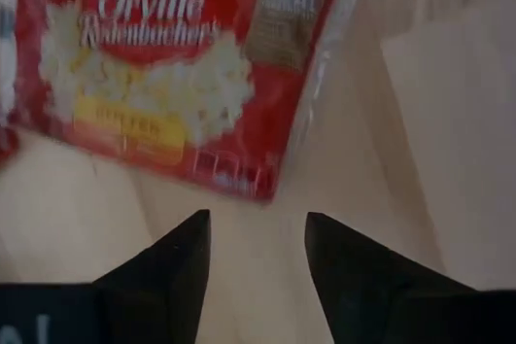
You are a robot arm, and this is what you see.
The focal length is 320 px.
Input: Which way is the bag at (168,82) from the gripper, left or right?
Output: left
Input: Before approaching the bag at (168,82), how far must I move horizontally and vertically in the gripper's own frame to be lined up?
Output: left by 4.2 cm, then up by 4.5 cm
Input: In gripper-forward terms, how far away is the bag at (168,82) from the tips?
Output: 6.0 cm
